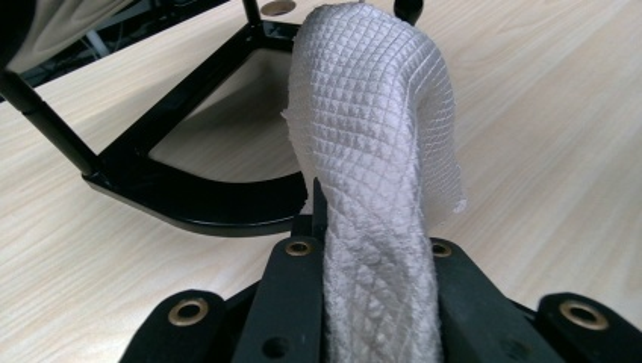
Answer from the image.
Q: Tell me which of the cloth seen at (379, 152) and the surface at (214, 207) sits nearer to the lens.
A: Going with the cloth seen at (379, 152).
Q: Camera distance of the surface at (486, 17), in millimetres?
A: Roughly 371 millimetres.
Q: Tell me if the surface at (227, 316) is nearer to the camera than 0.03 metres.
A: nope
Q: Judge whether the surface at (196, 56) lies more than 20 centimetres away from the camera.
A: yep
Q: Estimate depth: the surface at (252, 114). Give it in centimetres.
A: The surface at (252, 114) sits about 30.9 centimetres away.
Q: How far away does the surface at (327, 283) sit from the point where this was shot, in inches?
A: Maybe 2.7 inches.
